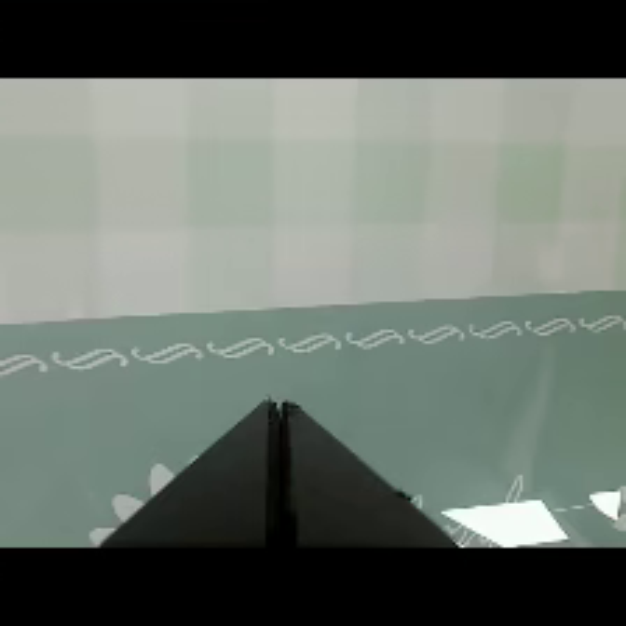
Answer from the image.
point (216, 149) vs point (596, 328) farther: Point (596, 328).
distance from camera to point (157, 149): 29 cm.
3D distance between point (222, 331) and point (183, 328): 2 cm.
